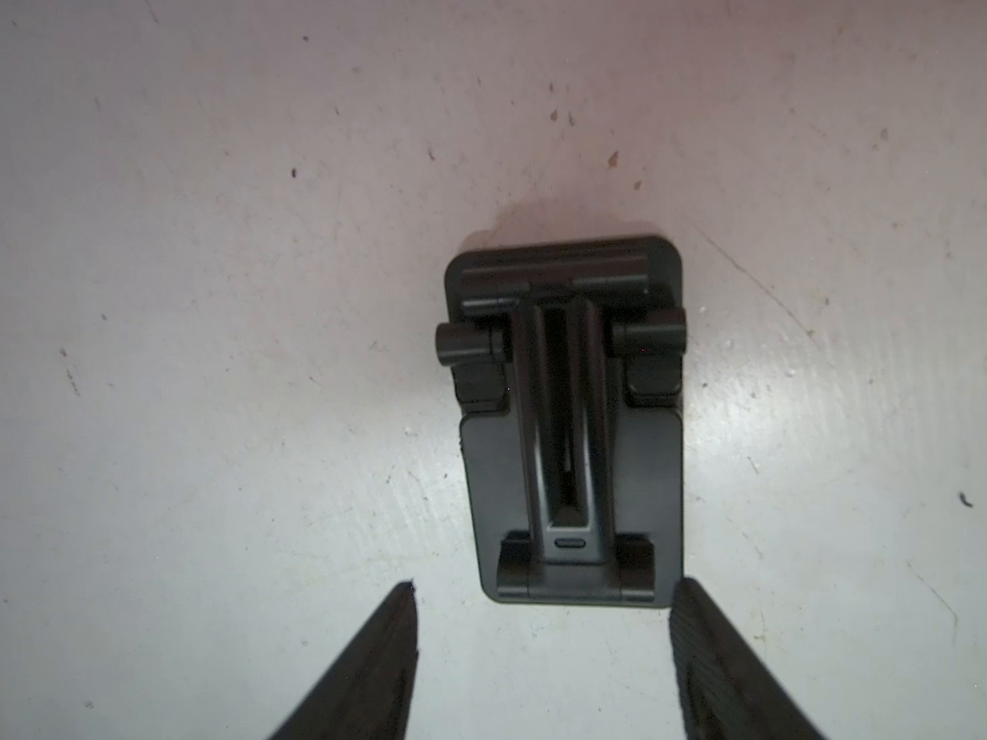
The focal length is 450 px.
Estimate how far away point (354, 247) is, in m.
0.149
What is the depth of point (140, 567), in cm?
19.8
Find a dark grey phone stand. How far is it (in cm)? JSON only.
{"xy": [560, 341], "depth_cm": 12.3}
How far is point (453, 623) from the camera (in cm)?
18.4
